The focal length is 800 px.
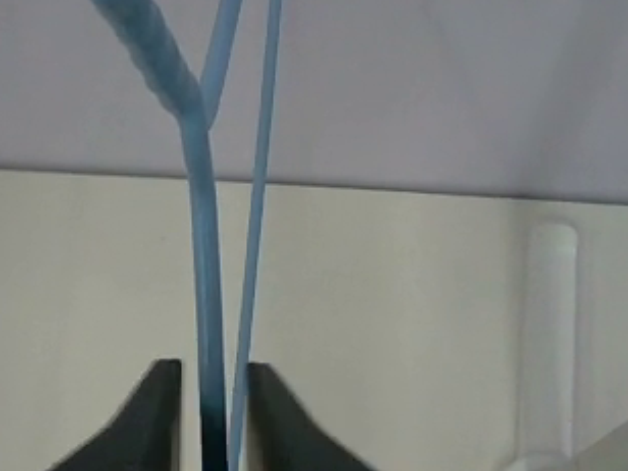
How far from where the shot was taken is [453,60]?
458mm

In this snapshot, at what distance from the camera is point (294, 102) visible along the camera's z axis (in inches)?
19.95

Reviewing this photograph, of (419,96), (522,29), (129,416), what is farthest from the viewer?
(419,96)

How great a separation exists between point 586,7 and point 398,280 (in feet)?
0.729

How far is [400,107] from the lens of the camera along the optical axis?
0.501 m

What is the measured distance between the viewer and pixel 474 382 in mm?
534

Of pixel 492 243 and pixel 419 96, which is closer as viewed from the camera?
pixel 419 96

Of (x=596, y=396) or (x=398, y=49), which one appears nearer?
(x=398, y=49)

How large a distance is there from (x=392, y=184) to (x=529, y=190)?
9.4 cm

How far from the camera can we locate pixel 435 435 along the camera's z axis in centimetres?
52.0

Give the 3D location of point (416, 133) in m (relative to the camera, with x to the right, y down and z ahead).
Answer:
(0.065, -0.065, 0.529)

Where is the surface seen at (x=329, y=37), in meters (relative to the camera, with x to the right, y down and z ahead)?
(0.007, -0.108, 0.447)

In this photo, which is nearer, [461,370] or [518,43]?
[518,43]

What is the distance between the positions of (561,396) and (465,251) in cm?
11.9

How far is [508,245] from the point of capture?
57.4 centimetres

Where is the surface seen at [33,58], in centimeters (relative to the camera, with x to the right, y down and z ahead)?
(-17.3, -11.0, 48.3)

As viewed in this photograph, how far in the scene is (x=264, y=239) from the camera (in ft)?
1.910

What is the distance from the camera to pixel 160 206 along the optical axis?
597 millimetres

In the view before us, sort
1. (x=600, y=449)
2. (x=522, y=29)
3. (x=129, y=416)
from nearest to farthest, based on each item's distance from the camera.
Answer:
(x=129, y=416) → (x=600, y=449) → (x=522, y=29)

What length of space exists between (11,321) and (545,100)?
0.388 m

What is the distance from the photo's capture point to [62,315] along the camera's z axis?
0.561 meters

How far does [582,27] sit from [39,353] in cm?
39.9

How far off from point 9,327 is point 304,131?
25.4 centimetres
